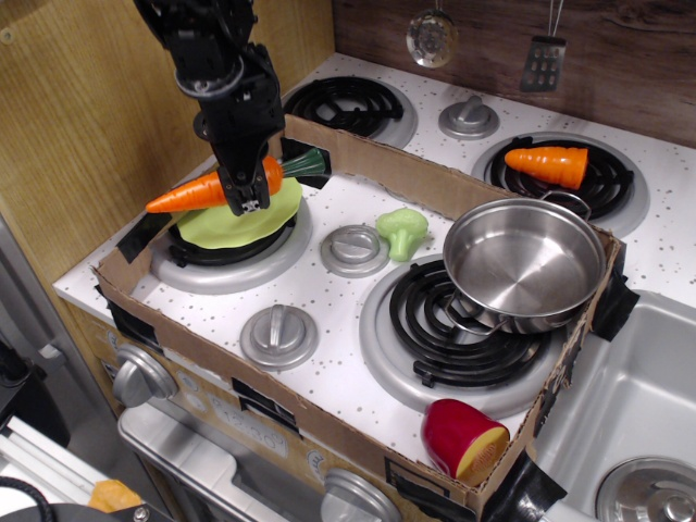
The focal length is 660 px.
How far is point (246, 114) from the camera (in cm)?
39.0
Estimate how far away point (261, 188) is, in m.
0.422
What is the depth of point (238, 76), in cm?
36.8
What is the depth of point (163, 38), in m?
0.355
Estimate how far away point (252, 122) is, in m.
0.397
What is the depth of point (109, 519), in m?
0.265
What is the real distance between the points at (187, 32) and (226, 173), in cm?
9.5
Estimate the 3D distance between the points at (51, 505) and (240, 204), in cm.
22.6
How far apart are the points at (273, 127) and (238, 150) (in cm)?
2.6
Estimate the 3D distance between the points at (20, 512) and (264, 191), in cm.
22.9
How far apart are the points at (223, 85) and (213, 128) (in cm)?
3.4
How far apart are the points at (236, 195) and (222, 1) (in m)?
0.129
